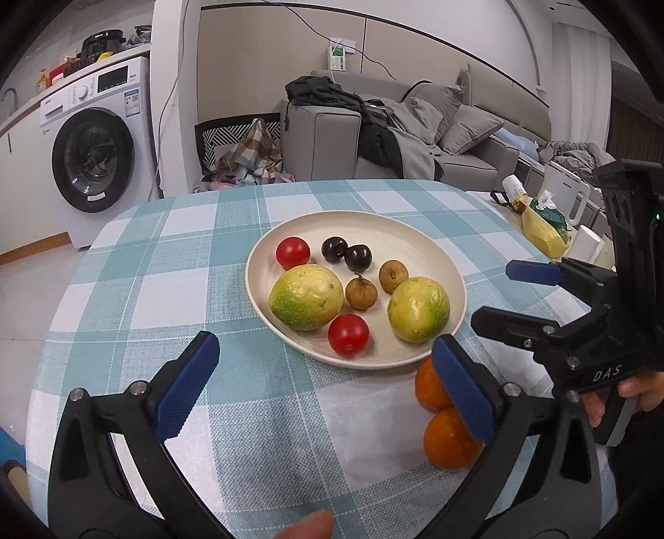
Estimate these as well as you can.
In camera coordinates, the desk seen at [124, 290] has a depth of 20.3 cm.
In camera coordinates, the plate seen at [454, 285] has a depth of 21.4 cm.
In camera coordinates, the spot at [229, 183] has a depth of 129.4 cm.
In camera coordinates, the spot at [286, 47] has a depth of 109.8 cm.
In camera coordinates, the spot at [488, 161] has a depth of 126.5 cm.
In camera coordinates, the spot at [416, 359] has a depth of 14.6 cm.
